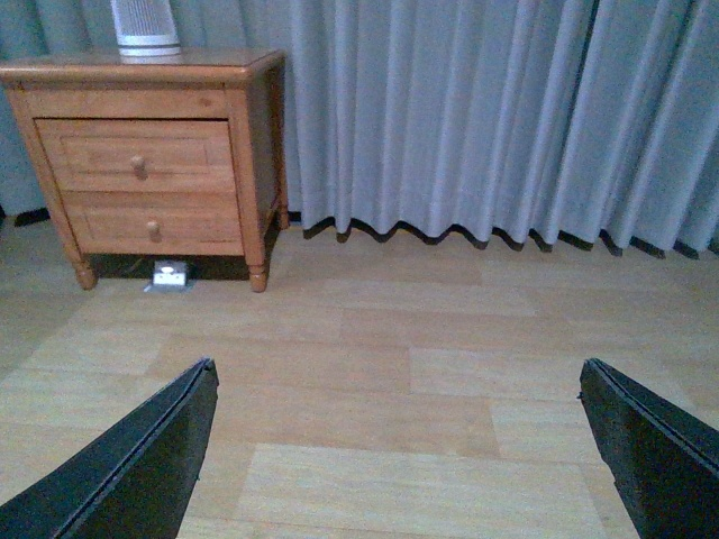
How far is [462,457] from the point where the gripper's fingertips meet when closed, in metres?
0.683

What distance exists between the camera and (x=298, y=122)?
112.2cm

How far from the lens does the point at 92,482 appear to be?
0.211 ft

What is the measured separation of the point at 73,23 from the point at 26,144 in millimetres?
337

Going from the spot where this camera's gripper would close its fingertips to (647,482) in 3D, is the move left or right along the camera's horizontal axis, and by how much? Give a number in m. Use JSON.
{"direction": "right", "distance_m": 0.044}

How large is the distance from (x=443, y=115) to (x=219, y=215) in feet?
1.924

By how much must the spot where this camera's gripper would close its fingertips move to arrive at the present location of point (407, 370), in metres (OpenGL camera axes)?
(0.085, -0.164, -0.778)

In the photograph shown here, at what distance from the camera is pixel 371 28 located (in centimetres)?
100.5

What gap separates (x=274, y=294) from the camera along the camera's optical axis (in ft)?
3.563

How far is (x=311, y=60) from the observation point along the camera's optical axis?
41.25 inches

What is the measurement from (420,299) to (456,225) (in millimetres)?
422

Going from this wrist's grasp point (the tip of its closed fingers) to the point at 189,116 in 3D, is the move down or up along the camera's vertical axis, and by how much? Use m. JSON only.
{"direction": "up", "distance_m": 0.323}

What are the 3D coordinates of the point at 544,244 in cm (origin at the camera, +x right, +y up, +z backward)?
(54.9, 9.1, -132.8)

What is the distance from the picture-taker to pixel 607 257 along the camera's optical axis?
1.265 metres

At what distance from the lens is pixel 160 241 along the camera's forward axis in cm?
99.0

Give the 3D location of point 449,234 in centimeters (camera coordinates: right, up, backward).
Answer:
(27.7, 12.5, -137.8)

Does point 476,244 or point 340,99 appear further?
point 476,244

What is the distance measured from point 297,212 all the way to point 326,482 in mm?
899

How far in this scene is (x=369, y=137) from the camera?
3.759ft

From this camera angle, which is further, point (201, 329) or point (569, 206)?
point (569, 206)

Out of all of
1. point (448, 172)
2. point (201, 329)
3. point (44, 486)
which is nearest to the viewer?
point (44, 486)

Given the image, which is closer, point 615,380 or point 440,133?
point 615,380

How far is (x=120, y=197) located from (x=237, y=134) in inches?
11.79

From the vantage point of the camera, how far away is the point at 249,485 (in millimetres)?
660

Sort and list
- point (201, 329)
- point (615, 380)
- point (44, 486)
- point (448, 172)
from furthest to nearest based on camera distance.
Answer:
point (448, 172) > point (201, 329) > point (615, 380) > point (44, 486)

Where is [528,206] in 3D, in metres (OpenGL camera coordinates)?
(0.450, 0.184, -1.191)

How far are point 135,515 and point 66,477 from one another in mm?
13
